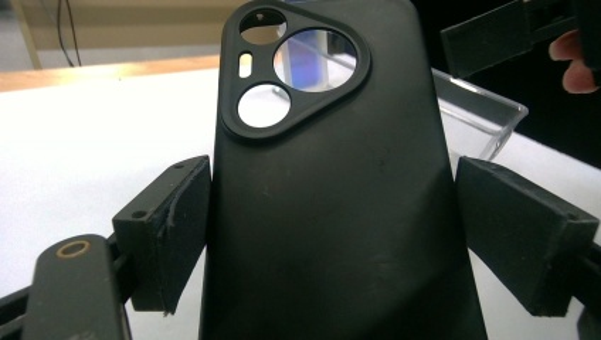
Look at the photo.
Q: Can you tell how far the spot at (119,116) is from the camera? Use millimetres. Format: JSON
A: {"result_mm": 287}
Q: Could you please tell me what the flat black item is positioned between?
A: Between two dark gripper jaws
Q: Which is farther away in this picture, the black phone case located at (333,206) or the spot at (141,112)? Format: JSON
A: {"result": "spot at (141,112)"}
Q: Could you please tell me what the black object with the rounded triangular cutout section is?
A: It is a black phone case.
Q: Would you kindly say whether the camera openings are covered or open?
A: The camera openings are open, and you can see through them.
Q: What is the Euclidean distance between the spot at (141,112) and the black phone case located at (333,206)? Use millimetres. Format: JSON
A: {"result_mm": 280}
